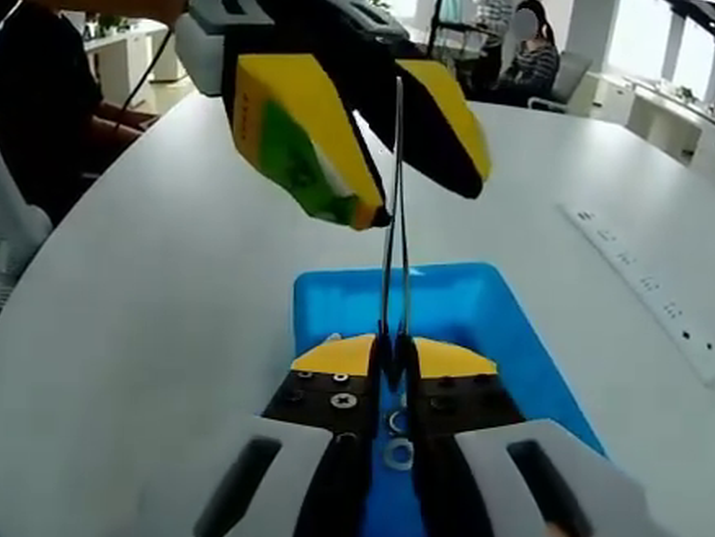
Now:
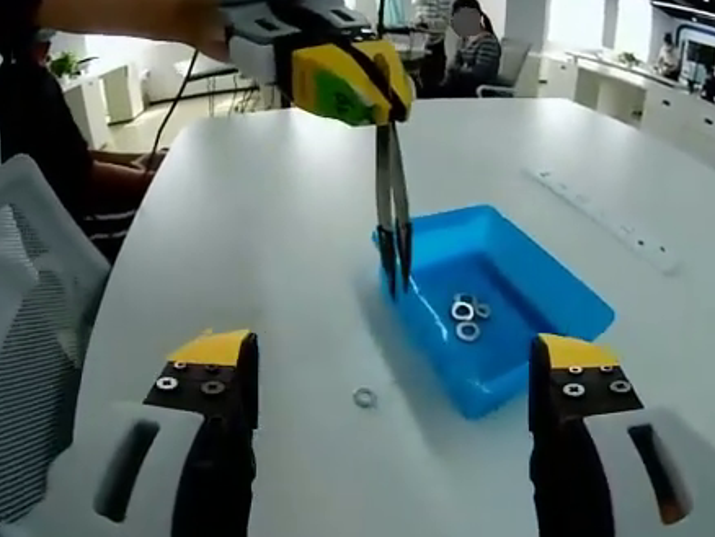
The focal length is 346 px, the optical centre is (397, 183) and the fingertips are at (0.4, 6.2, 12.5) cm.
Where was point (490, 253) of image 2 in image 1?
[476, 330]
